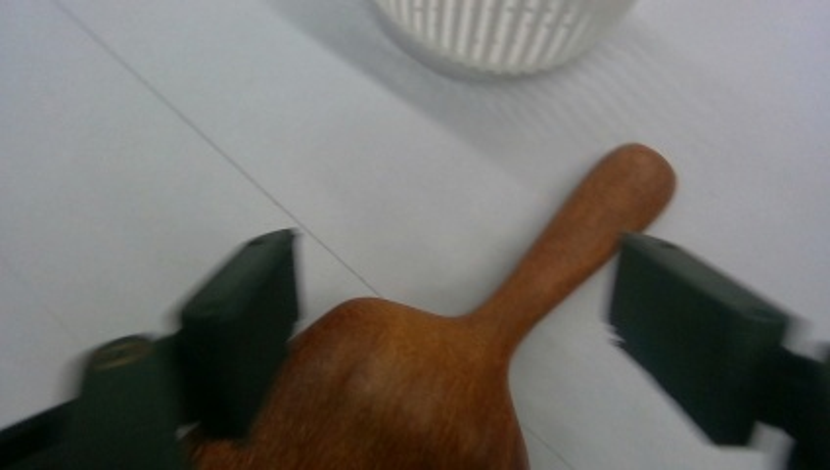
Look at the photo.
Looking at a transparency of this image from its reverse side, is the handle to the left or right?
left
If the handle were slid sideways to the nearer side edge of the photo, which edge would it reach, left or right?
right
